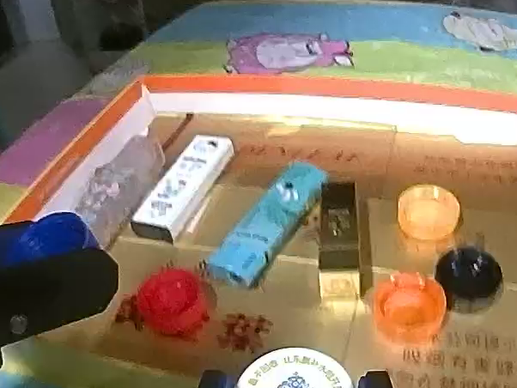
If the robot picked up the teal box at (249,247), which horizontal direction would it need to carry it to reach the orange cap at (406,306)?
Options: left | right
right
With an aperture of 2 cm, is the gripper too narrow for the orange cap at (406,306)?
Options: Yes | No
Yes
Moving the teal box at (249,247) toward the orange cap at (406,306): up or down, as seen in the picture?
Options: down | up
down
